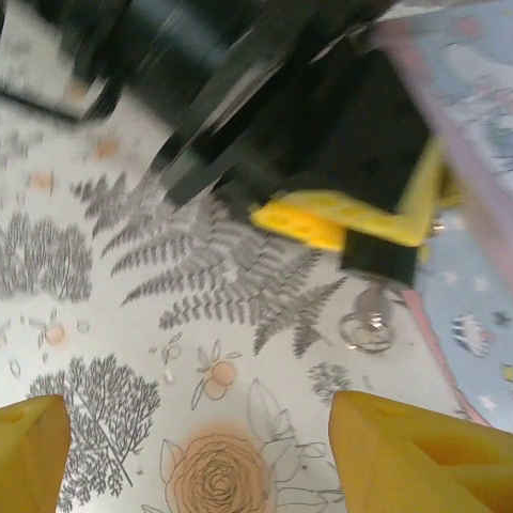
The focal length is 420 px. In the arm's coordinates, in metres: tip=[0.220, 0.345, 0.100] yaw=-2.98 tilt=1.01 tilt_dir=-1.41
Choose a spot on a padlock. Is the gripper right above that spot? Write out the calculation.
Padlock: at (375, 258)
Where the gripper would land: (201, 463)
Error right in the picture ≈ 0.068 m
Error up in the picture ≈ 0.062 m
Picture right, in the arm's axes = (cos(yaw), sin(yaw)) = (cos(-2.98), sin(-2.98)) = (-0.987, -0.161)
Picture up, in the arm's axes = (-sin(yaw), cos(yaw)) = (0.161, -0.987)
Move = error right × picture right + error up × picture up = 0.068 × (-0.987, -0.161) + 0.062 × (0.161, -0.987) = (-0.057, -0.072) m
Target = tip + move = (0.220, 0.345) + (-0.057, -0.072) = (0.163, 0.273) m
Distance to move = √((-0.057)² + (-0.072)²) = 0.092 m
Lined up (within 0.02 m)? 0.092 ≥ 0.02, so no
